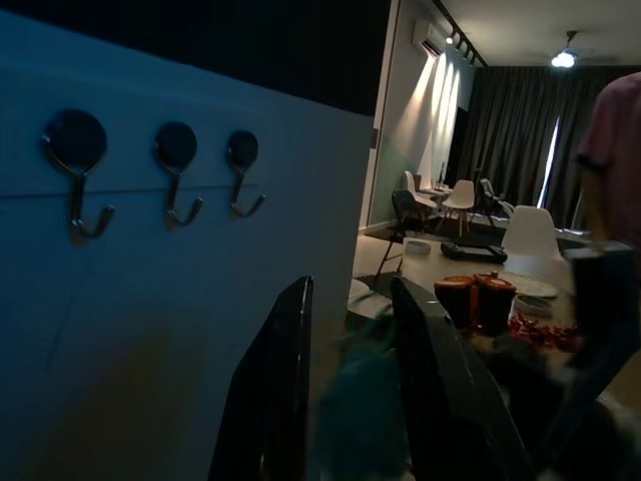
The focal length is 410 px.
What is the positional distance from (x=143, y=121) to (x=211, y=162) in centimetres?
4.2

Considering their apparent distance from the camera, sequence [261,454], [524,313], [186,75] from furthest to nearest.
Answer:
[524,313] → [186,75] → [261,454]

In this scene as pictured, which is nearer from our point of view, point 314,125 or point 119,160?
point 119,160

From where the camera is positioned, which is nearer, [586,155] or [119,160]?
[119,160]

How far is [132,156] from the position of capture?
0.558ft

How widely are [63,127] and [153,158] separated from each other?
0.039 metres

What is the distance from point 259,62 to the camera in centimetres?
22.4

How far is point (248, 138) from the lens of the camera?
0.222 meters

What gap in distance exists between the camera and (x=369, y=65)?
0.331 metres

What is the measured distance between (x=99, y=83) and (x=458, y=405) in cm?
16.3

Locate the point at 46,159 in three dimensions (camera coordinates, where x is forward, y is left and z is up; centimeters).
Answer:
(14.4, 9.8, 2.8)

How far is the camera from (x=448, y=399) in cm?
6.8

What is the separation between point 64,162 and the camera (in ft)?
0.480

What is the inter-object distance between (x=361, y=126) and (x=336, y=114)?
0.043m

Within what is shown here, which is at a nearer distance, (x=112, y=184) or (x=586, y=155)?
(x=112, y=184)

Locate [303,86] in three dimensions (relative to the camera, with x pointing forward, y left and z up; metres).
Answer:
(0.261, 0.012, 0.098)

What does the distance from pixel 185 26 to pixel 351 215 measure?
0.692 feet

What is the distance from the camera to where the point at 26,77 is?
13.5 centimetres

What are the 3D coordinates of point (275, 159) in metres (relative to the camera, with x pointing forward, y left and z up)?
(0.251, 0.029, 0.049)

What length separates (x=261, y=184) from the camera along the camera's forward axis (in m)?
0.245

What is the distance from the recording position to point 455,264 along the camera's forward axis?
110.8cm

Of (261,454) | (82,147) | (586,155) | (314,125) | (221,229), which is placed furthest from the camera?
(586,155)

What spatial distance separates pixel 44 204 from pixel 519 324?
778 mm
